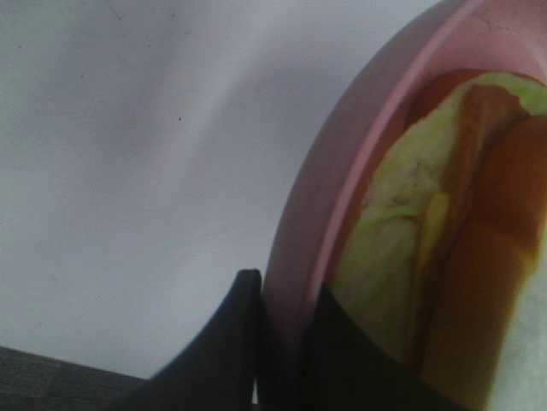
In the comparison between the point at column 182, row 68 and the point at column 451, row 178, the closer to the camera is the point at column 451, row 178.
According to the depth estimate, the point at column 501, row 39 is 133 millimetres from the camera.
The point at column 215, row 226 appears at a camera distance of 298 millimetres.
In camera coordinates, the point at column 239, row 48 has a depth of 278 millimetres.
